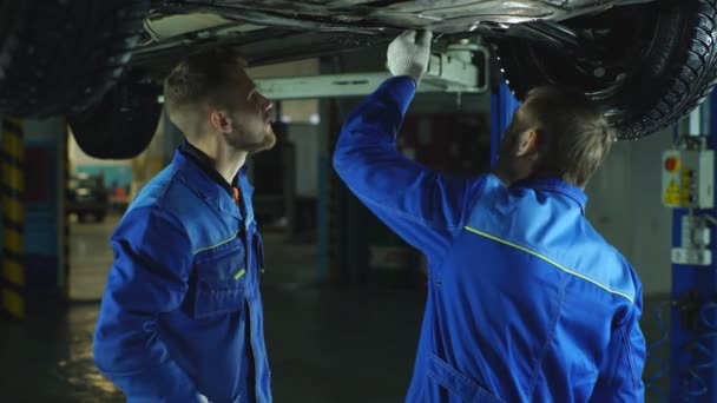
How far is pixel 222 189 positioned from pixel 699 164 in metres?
2.64

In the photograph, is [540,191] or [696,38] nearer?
[540,191]

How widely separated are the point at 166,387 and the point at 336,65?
5.54 meters

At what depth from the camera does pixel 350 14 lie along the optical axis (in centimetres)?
198

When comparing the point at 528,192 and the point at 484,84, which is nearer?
the point at 528,192

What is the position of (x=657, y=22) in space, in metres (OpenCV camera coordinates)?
(0.86, -0.51, 2.27)

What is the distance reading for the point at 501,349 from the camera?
1527mm

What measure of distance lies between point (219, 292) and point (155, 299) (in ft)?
0.61

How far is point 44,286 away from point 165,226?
641 centimetres

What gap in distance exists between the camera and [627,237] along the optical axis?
8.04 m

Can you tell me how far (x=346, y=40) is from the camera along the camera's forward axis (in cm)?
240

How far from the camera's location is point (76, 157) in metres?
19.9

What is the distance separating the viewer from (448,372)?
1598 mm

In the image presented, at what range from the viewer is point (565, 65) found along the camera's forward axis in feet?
8.18

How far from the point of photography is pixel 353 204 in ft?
28.0

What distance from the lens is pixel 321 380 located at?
4.75m

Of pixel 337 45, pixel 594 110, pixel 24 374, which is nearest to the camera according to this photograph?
pixel 594 110

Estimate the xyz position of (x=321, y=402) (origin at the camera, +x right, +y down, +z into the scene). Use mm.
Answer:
(-203, 1098, 4305)

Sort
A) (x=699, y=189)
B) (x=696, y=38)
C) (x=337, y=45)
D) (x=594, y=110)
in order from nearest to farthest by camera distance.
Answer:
(x=594, y=110), (x=696, y=38), (x=337, y=45), (x=699, y=189)

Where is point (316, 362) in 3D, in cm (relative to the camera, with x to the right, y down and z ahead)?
(-27, 105, 516)

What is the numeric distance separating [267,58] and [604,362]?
6.17 ft

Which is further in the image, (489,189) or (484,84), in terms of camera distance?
(484,84)

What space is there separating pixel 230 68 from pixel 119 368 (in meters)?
0.73
